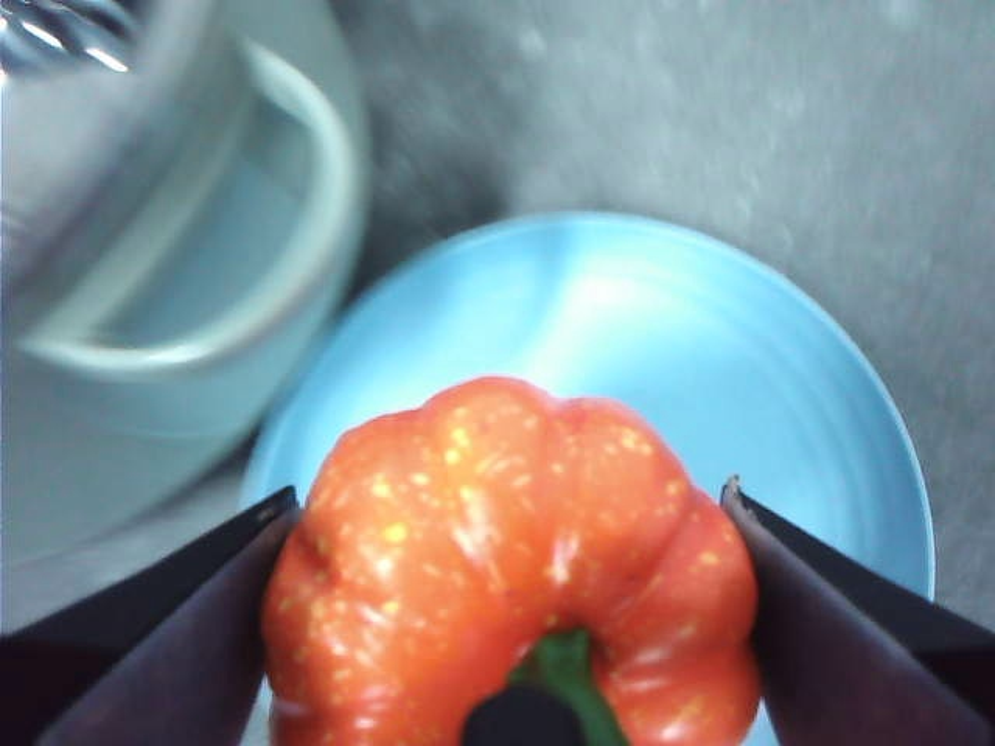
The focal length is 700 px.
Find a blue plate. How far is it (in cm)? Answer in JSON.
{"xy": [638, 311], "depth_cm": 24.7}
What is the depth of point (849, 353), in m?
0.221
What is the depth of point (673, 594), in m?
0.094
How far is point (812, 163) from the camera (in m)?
0.263
